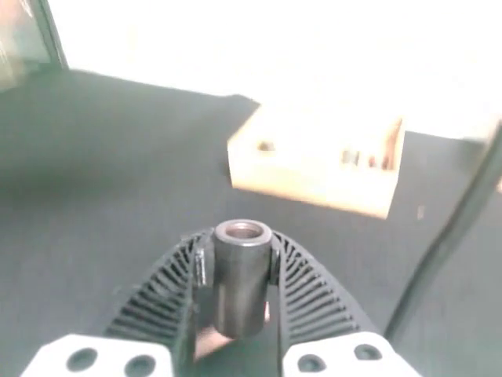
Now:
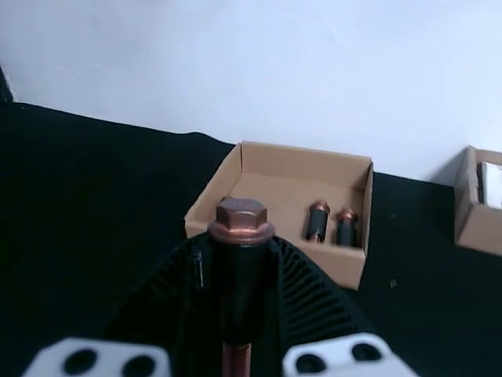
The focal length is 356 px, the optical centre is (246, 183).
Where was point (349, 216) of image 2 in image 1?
[379, 158]
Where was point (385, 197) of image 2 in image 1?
[416, 150]
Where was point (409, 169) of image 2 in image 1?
[441, 126]
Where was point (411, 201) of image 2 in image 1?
[442, 153]
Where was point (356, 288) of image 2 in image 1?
[384, 216]
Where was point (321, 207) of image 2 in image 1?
[354, 152]
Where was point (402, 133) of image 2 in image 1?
[436, 89]
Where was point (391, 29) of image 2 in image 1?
out of view
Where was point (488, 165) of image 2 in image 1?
out of view
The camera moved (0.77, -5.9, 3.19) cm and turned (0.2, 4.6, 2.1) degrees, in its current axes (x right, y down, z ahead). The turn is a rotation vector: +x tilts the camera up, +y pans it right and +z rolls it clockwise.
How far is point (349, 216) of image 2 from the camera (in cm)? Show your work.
Same point in image 1: (379, 158)
Lens distortion: small
Corrected for the turn = (379, 158) rotated by (-0.2, -4.6, -2.1) degrees = (346, 156)
Parallax in y = 156 − 216 = -60 px
Pixels from centre = 156 − 183 = -27 px
Depth = (focal length × move down − pixels from centre × move ahead) / parallax = (356 × (-5.9) − (-27) × 3.19) / (-60) = (-2100.4 − (-86.13)) / (-60) = -2014.27 / (-60) = 33.6 cm
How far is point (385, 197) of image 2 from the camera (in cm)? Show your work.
Same point in image 1: (416, 150)
Lens distortion: small
Corrected for the turn = (416, 150) rotated by (-0.2, -4.6, -2.1) degrees = (381, 147)
Parallax in y = 147 − 197 = -50 px
Pixels from centre = 147 − 183 = -36 px
Depth = (focal length × move down − pixels from centre × move ahead) / parallax = (356 × (-5.9) − (-36) × 3.19) / (-50) = (-2100.4 − (-114.84)) / (-50) = -1985.56 / (-50) = 39.7 cm
